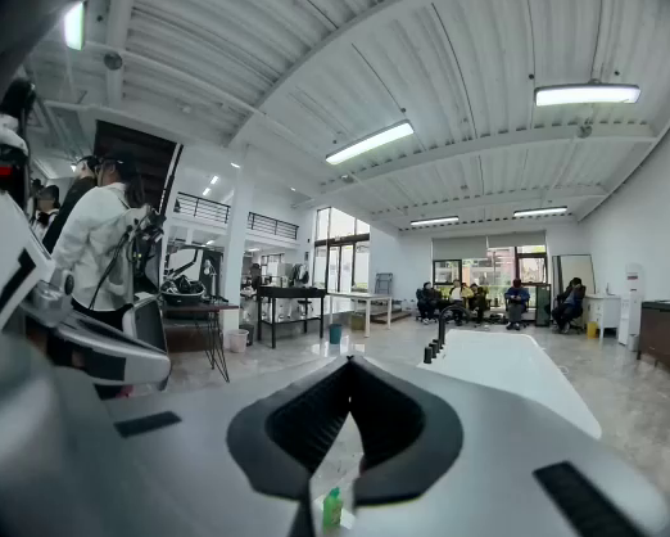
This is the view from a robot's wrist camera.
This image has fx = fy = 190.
Camera distance of the spot at pixel (x=327, y=264)?
Answer: Roughly 6.42 m.
depth of the spot at pixel (x=347, y=176)
Answer: Roughly 2.89 m.
Tell me the distance from the viewpoint to the spot at pixel (x=217, y=337).
Answer: Roughly 2.36 m.
The spot at pixel (x=408, y=324) nearer to the lens than the spot at pixel (x=293, y=235)?
Answer: Yes.
